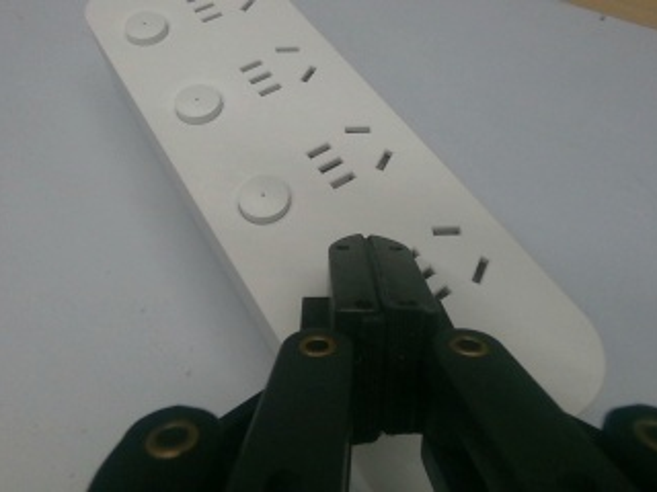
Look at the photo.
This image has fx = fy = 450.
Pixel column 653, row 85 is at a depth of 198mm.
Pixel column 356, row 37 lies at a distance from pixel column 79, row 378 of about 180mm.
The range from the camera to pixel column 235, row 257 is 119mm.
